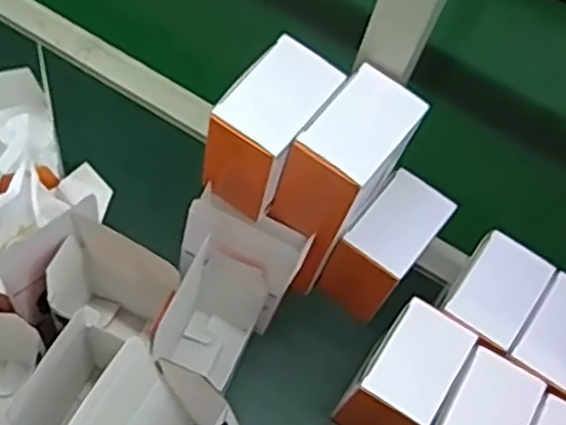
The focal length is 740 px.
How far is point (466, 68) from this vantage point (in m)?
1.110

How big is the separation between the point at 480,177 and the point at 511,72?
16.3cm

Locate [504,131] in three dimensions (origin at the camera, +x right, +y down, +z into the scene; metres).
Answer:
(0.319, -0.114, 1.151)

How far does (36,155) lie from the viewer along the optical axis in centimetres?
64.4

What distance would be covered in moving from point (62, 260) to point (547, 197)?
31.99 inches

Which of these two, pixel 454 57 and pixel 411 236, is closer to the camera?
pixel 411 236

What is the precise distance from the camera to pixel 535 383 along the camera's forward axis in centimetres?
62.6

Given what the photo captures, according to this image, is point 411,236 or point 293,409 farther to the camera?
point 293,409

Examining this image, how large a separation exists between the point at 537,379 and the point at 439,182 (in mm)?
589

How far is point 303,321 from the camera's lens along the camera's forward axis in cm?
76.6

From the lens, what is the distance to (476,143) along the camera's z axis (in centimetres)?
116.4

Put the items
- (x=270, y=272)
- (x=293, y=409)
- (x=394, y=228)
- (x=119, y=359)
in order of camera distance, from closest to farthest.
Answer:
(x=119, y=359)
(x=270, y=272)
(x=394, y=228)
(x=293, y=409)

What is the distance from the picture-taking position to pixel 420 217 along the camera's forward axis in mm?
685

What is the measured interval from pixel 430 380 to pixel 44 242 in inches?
13.06

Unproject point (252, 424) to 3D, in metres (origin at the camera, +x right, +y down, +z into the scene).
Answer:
(-0.032, 0.220, 0.756)

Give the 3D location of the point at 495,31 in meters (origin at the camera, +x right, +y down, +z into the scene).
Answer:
(0.283, -0.241, 1.075)

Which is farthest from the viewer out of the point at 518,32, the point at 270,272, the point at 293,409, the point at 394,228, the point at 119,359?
the point at 518,32

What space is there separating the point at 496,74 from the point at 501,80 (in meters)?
0.012

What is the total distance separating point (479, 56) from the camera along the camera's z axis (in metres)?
1.098

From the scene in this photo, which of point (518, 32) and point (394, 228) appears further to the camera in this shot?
point (518, 32)

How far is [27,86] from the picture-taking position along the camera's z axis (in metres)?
0.668

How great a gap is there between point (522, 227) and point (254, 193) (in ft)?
2.244

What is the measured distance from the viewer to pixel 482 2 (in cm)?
105.5
